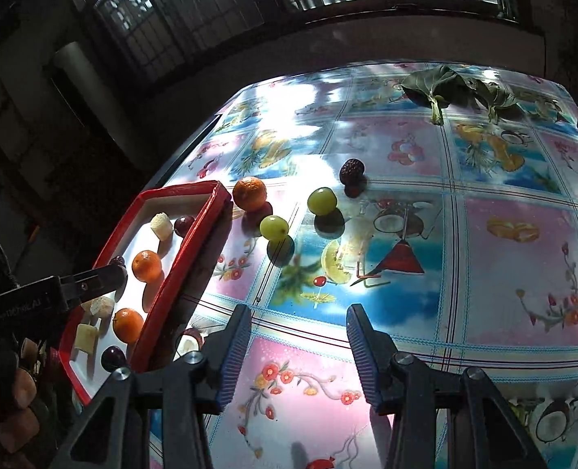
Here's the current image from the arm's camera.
Q1. Work out how far the spot at column 86, row 220 is from the camera's viewpoint.
A) 132 centimeters
B) 83 centimeters
A1. A)

Q2. From this vantage point, how far off is the dark date at pixel column 351, row 171?
A) 22 centimeters
B) 41 centimeters
C) 7 centimeters
D) 12 centimeters
A2. A)

Q3. Taking depth into account, what's the distance between the fruit-print tablecloth at pixel column 504, row 273 and the dark date at pixel column 351, row 171?
A) 5 centimeters
B) 3 centimeters
C) 16 centimeters
D) 9 centimeters
A3. C)

Q4. Please verify whether the lens is less than 330 centimeters from the spot at column 148, row 107.
A) No
B) Yes
A4. B)

Q5. Give the depth of the fruit-print tablecloth at pixel column 504, row 273 relative to the camera.
A) 13 centimeters
B) 9 centimeters
A5. A)

Q6. Roughly how far is the spot at column 144, row 144 from the spot at column 86, row 220 in the actual scene?
A) 17 centimeters
B) 28 centimeters
C) 45 centimeters
D) 74 centimeters
A6. D)

